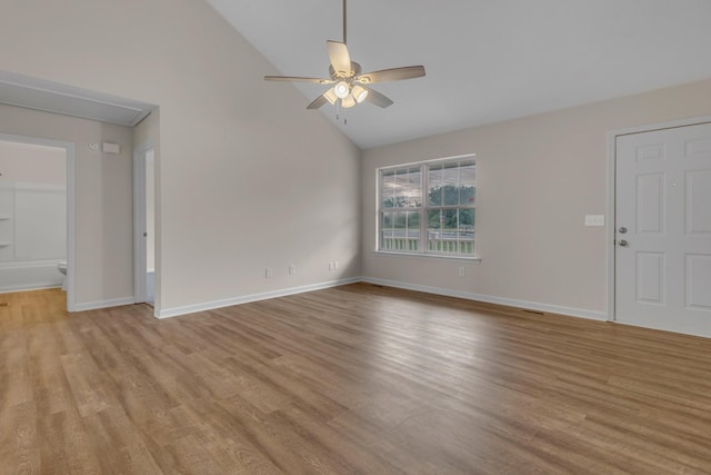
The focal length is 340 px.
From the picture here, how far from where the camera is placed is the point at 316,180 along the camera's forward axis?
5766mm

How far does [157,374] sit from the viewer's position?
261 centimetres

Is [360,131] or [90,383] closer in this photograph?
[90,383]

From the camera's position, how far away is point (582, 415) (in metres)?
2.02

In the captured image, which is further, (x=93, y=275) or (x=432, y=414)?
(x=93, y=275)

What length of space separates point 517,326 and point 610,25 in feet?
9.98

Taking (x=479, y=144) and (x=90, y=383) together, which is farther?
(x=479, y=144)

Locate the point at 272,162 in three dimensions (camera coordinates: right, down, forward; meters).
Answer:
(-1.26, -1.13, 5.15)

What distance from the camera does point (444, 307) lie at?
15.1 ft

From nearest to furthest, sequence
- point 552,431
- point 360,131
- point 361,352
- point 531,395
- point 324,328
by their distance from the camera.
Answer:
point 552,431 → point 531,395 → point 361,352 → point 324,328 → point 360,131

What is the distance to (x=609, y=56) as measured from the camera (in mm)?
3379

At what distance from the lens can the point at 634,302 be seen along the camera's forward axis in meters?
3.80

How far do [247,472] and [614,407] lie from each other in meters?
2.18

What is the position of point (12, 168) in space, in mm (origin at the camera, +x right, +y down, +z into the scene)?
(-5966, -1199, 5891)

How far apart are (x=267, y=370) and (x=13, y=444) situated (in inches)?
55.6

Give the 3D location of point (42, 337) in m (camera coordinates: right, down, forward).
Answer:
(-3.16, 1.01, 3.42)

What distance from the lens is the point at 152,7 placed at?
386cm

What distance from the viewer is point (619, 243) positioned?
3871mm

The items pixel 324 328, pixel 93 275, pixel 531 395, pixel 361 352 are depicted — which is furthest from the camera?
pixel 93 275

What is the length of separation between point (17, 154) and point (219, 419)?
6942mm

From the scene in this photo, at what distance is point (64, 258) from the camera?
20.9 feet

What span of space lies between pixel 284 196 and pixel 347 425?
394 centimetres

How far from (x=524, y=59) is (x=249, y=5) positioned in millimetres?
3307
